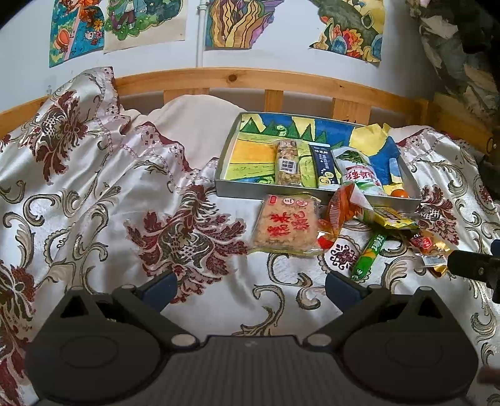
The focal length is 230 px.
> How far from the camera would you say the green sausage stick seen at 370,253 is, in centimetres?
24.3 cm.
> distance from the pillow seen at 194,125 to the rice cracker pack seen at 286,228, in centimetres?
32.8 cm.
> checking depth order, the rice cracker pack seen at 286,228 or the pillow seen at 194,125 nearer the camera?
The rice cracker pack.
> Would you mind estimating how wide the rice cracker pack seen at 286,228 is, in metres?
0.077 m.
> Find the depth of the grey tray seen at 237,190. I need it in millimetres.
351 mm.
